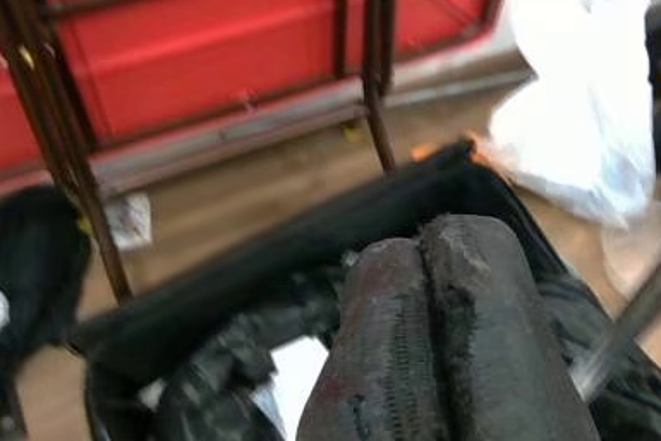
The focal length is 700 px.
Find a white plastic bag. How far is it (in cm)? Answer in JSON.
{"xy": [570, 134], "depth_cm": 99.9}
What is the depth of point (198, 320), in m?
0.65
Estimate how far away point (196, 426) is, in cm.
61.7
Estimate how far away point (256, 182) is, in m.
1.03
